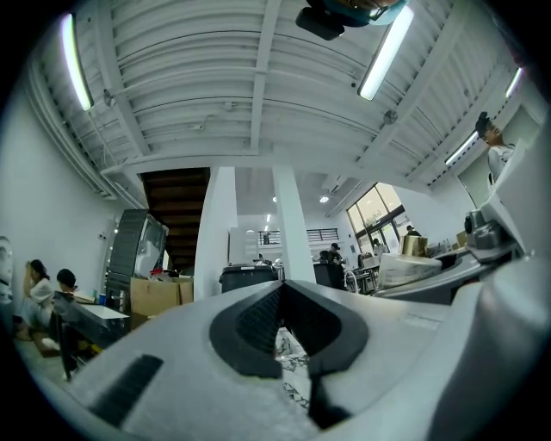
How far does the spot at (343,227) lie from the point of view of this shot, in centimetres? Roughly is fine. 687
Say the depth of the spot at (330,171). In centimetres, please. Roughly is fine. 202
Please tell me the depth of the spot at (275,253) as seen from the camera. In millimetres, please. 5497
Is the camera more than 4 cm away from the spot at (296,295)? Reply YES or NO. YES.
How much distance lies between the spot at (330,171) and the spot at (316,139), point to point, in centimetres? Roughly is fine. 57
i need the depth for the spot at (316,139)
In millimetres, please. 1715
